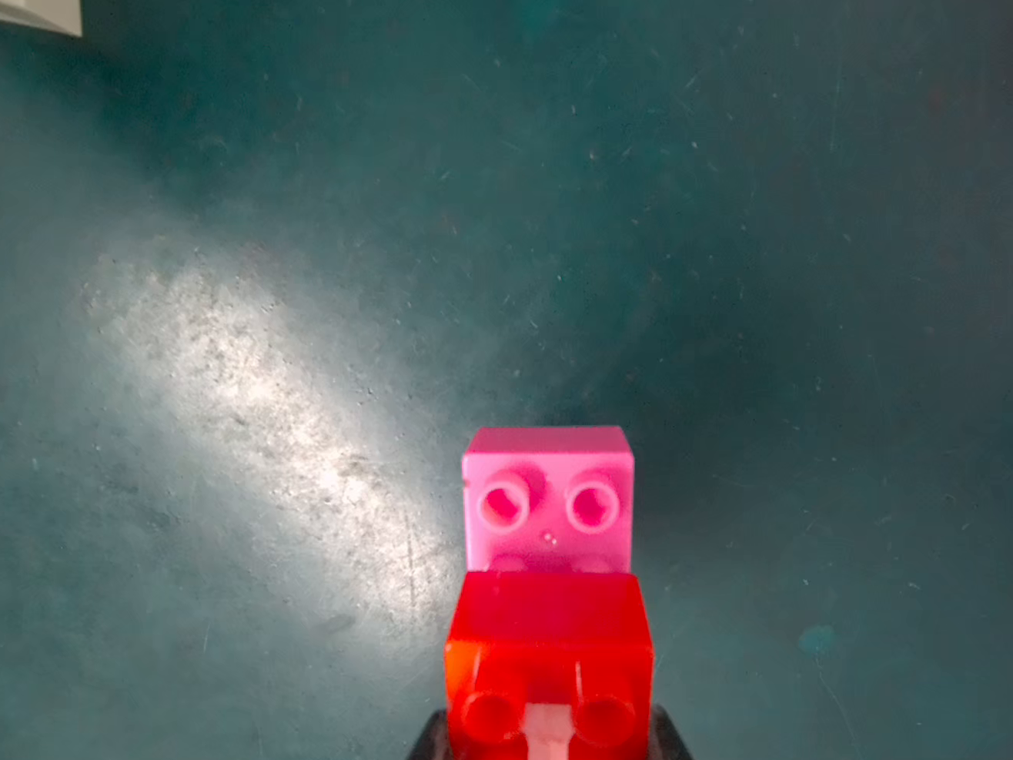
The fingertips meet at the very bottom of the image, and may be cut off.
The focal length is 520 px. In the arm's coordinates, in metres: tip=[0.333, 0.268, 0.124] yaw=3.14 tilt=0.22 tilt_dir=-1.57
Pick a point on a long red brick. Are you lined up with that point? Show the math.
Long red brick: at (546, 636)
Spot straight below the gripper: (535, 743)
Offset right in the image ≈ 0.002 m
Offset up in the image ≈ 0.026 m
Image right, in the arm's axes = (cos(yaw), sin(yaw)) = (cos(3.14), sin(3.14)) = (-1.000, 0.002)
Image up, in the arm's axes = (-sin(yaw), cos(yaw)) = (-0.002, -1.000)
Move = offset right × image right + offset up × image up = 0.002 × (-1.000, 0.002) + 0.026 × (-0.002, -1.000) = (-0.002, -0.026) m
Goal = tip + move = (0.333, 0.268) + (-0.002, -0.026) = (0.331, 0.242) m
Distance to move = √((-0.002)² + (-0.026)²) = 0.026 m
Lined up (within 0.02 m)? 0.026 ≥ 0.02, so no
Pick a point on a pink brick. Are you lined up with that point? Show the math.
Pink brick: at (546, 494)
Spot straight below the gripper: (535, 743)
Offset right in the image ≈ 0.002 m
Offset up in the image ≈ 0.040 m
Image right, in the arm's axes = (cos(yaw), sin(yaw)) = (cos(3.14), sin(3.14)) = (-1.000, 0.002)
Image up, in the arm's axes = (-sin(yaw), cos(yaw)) = (-0.002, -1.000)
Move = offset right × image right + offset up × image up = 0.002 × (-1.000, 0.002) + 0.040 × (-0.002, -1.000) = (-0.002, -0.040) m
Goal = tip + move = (0.333, 0.268) + (-0.002, -0.040) = (0.331, 0.228) m
Distance to move = √((-0.002)² + (-0.040)²) = 0.040 m
Lined up (within 0.02 m)? 0.040 ≥ 0.02, so no
